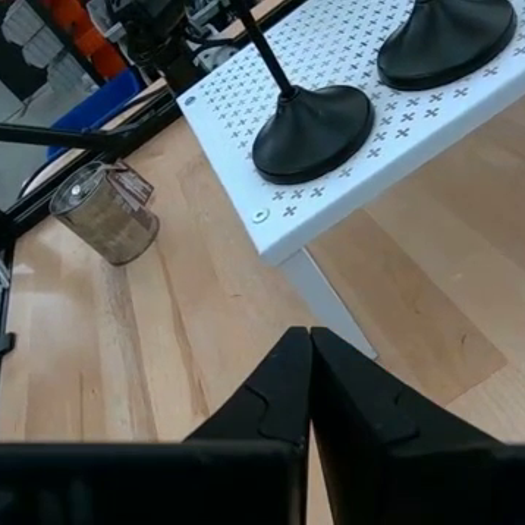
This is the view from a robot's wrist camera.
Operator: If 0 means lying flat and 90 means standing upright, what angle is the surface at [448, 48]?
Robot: ~28°
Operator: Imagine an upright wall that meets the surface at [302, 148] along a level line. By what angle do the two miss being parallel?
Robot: ~60°
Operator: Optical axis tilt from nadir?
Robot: ~48°
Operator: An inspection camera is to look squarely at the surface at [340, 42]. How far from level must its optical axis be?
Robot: ~90°
